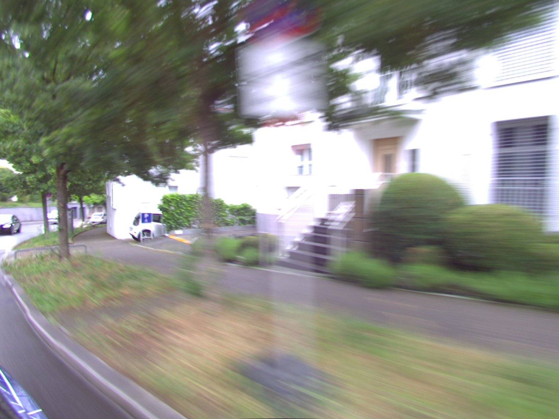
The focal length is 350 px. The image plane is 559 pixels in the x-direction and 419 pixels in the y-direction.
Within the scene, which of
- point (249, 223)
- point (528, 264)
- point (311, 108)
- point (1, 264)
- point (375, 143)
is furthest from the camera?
point (249, 223)

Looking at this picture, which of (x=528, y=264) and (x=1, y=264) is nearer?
(x=528, y=264)

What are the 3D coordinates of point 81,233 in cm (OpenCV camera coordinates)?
(-1499, 174, 2657)

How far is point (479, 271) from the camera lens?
19.4ft

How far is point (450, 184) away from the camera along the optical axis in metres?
6.32

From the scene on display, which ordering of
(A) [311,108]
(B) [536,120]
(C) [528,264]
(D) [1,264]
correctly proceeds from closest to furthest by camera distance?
(A) [311,108] < (C) [528,264] < (B) [536,120] < (D) [1,264]

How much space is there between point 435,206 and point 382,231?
1059 millimetres

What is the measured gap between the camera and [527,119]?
727 centimetres

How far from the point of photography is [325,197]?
9.24 meters

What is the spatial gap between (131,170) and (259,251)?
131 inches

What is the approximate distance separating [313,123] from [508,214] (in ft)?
15.0

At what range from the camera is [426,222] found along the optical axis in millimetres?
6060

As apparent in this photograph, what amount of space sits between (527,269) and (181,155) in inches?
290

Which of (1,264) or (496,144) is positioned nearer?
(496,144)

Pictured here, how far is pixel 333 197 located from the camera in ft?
31.6

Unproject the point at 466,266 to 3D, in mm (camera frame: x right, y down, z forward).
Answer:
(3021, 892, 5611)

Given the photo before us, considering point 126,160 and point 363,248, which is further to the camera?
point 126,160

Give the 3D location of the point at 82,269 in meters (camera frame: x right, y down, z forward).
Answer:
(-4.66, 1.39, 8.30)

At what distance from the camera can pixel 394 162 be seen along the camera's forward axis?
9537mm

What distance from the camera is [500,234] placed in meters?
5.12

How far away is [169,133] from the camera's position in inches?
253

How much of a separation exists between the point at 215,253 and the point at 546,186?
7.97 metres

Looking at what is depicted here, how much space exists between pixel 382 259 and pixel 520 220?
7.40 feet
